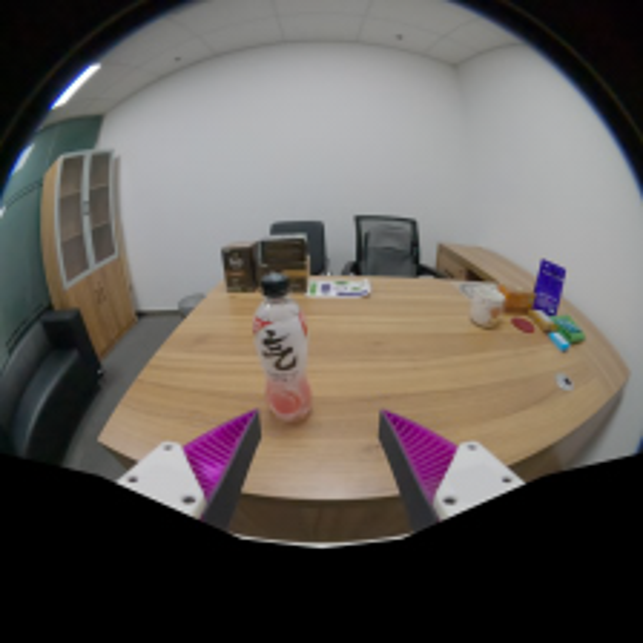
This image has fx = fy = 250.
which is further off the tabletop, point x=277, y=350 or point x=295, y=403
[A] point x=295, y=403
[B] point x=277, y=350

B

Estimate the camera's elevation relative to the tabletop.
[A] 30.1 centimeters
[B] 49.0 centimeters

A

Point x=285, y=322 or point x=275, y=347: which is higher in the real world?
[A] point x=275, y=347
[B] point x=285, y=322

B

